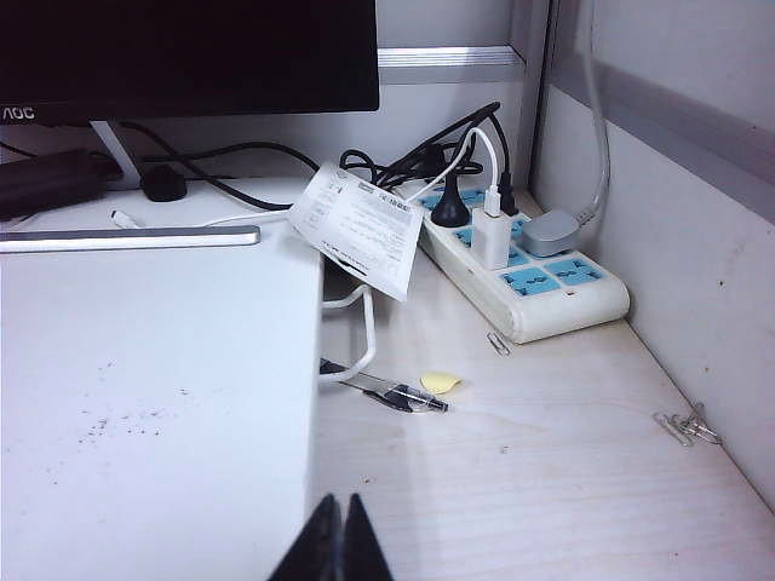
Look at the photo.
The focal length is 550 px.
> Sweeping across the picture rightward, which of the power strip or the paper tag near (360, 231) gets touched first?
the paper tag
> To carry something from the power strip over to the paper tag near (360, 231), which direction in the camera image does the arm travel, left or right?
left
